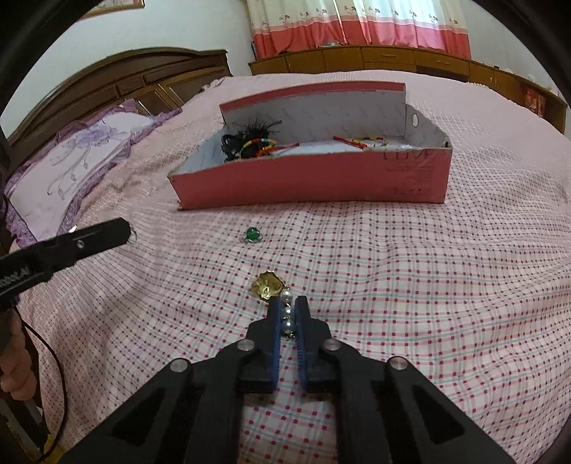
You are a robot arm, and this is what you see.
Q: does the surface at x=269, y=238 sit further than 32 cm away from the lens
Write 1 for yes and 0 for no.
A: 0
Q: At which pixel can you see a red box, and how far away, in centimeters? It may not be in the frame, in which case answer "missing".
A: x=310, y=179, 17.0 cm
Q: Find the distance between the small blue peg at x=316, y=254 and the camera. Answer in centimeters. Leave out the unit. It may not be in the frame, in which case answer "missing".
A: missing
